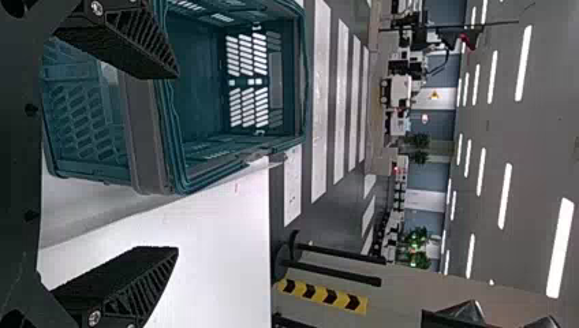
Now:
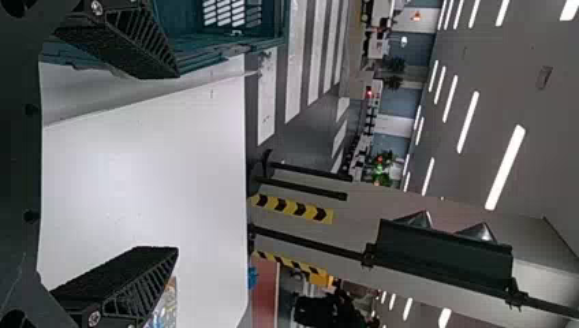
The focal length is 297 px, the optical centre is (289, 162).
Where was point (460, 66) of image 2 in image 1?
[486, 139]
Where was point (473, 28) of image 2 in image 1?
[492, 103]
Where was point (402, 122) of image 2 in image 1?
[433, 196]
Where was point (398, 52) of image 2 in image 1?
[420, 129]
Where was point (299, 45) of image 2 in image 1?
[323, 128]
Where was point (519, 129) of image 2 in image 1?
[566, 202]
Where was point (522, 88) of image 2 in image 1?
[558, 159]
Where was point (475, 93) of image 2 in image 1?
[508, 165]
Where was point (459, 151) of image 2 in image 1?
[501, 227]
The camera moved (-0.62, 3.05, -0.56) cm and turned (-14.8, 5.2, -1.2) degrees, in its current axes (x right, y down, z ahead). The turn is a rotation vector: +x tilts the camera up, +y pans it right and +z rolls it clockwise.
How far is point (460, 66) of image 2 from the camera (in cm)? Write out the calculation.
Same point in image 1: (486, 139)
Lens distortion: small
Without the rotation = (486, 139) rotated by (14.8, -5.2, 1.2) degrees = (459, 66)
Disparity in x = 459 - 460 = -1 px, too small to triangulate
Estimated depth: about 745.0 cm
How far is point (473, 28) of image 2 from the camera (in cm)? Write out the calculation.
Same point in image 1: (492, 103)
Lens distortion: small
Without the rotation = (492, 103) rotated by (14.8, -5.2, 1.2) degrees = (472, 27)
Disparity in x = 472 - 473 = -1 px, too small to triangulate
Estimated depth: about 687.9 cm
